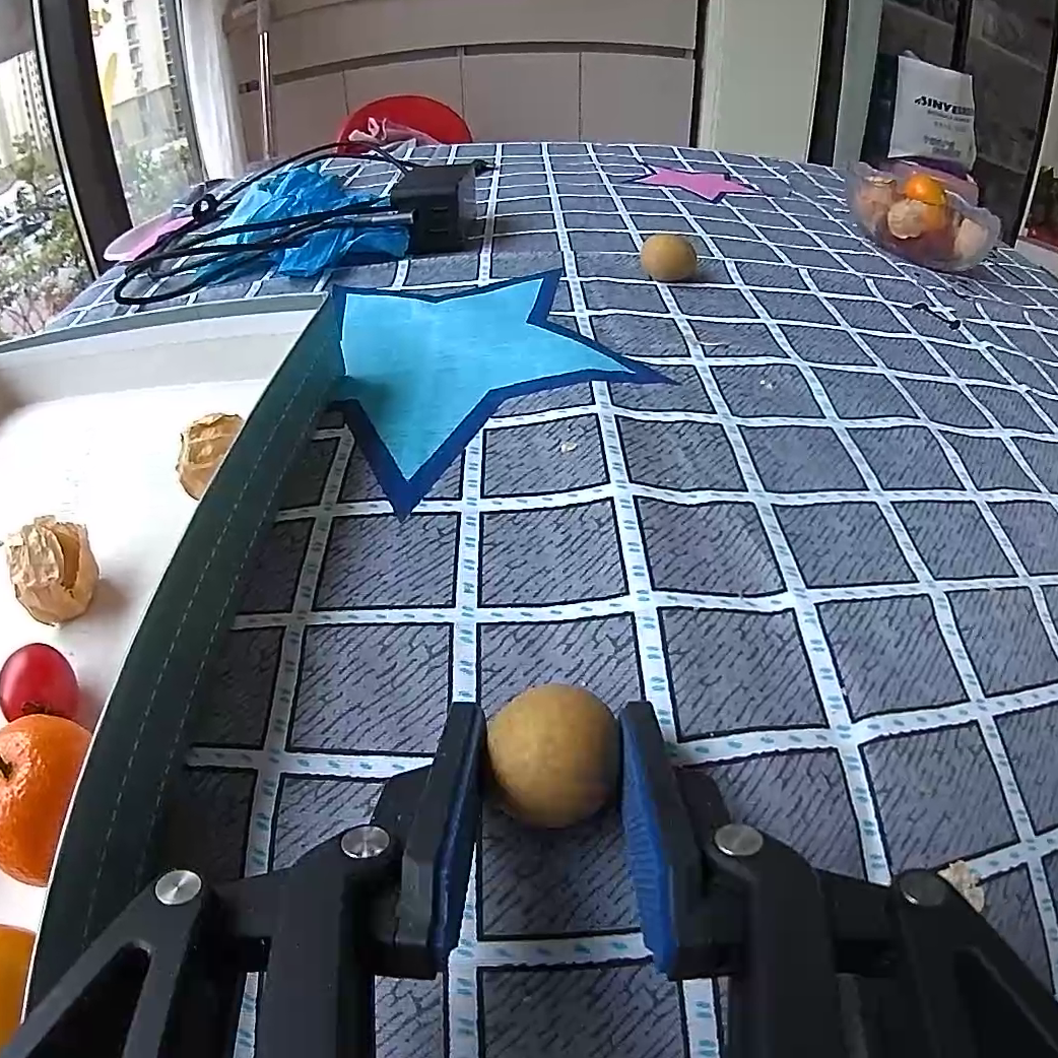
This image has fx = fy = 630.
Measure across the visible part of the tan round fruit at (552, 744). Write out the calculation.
Real span ~ 2.7 cm
Edges: (552, 682), (552, 828)
Apparent span = 828 - 682 = 146 px
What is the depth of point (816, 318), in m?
0.26
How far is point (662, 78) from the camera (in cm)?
116.0
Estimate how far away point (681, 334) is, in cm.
23.9
